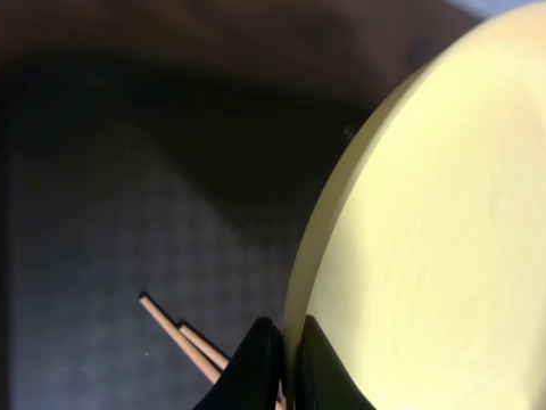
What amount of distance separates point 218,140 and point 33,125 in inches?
4.29

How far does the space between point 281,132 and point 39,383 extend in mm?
219

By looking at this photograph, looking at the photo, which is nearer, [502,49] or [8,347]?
[502,49]

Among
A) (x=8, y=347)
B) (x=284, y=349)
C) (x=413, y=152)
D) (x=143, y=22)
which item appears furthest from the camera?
(x=143, y=22)

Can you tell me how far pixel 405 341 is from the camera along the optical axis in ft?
0.384

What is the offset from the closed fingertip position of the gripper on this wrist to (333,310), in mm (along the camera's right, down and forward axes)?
(16, -4, 9)

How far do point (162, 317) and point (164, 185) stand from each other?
0.271ft

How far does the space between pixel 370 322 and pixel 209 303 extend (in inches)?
6.22

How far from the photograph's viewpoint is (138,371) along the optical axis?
22.1 centimetres

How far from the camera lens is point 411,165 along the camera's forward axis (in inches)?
4.29

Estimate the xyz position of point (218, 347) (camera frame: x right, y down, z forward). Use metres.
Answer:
(-0.036, 0.096, 0.249)

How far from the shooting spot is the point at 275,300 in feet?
0.901

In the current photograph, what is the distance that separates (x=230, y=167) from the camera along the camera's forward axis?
262 mm

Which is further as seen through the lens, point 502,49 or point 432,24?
point 432,24

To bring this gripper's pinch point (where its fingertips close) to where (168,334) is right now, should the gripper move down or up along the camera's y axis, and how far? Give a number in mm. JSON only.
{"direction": "down", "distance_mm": 47}

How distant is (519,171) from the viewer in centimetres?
12.8

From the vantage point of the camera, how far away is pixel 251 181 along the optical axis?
10.68 inches

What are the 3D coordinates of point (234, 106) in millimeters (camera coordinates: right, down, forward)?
(-27, -71, 268)

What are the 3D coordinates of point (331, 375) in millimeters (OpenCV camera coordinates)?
(10, 30, 65)

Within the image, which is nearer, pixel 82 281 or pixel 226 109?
pixel 82 281

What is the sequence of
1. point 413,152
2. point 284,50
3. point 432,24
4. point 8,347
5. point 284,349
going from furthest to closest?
point 432,24
point 284,50
point 8,347
point 413,152
point 284,349

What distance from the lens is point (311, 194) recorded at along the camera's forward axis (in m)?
0.299

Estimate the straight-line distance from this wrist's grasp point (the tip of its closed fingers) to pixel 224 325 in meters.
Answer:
0.167

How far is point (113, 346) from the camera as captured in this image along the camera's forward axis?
0.215 metres

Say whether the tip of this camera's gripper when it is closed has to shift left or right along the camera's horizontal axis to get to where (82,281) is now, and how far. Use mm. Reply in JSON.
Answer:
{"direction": "left", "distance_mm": 108}

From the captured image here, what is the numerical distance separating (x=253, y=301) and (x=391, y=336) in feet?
0.529

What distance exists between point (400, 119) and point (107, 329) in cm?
19.7
